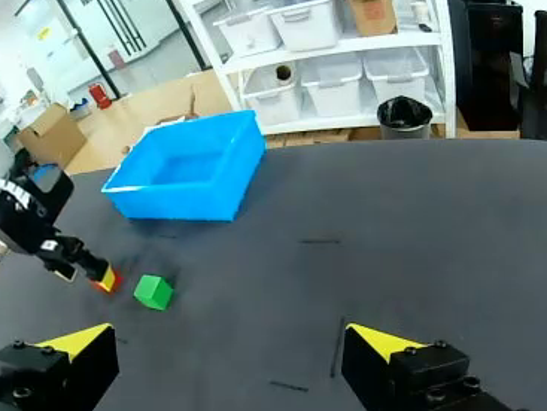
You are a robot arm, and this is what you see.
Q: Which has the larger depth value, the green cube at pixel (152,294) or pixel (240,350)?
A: The green cube at pixel (152,294).
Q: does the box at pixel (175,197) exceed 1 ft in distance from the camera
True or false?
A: True.
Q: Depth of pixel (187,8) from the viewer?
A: 4.2 ft.
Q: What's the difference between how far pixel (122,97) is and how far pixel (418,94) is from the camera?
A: 7.9 ft.
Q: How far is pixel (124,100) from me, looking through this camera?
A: 11.9 ft.
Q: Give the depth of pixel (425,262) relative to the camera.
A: 0.9 ft.
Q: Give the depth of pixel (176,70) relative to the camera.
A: 11.5 ft.
